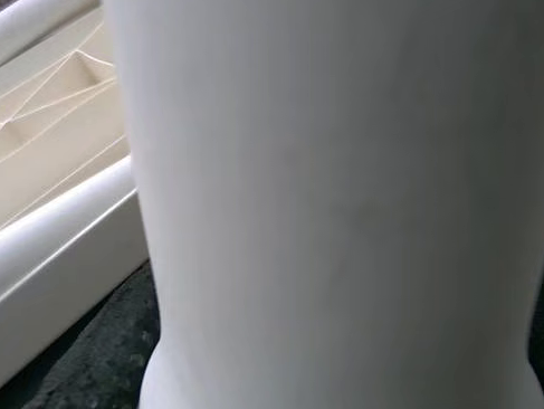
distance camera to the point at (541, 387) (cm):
7
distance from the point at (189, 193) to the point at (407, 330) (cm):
3
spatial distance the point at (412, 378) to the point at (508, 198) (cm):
3
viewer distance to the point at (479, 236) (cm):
6
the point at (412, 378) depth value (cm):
6
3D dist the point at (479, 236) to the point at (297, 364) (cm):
3
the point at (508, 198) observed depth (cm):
6
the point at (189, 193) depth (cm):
6
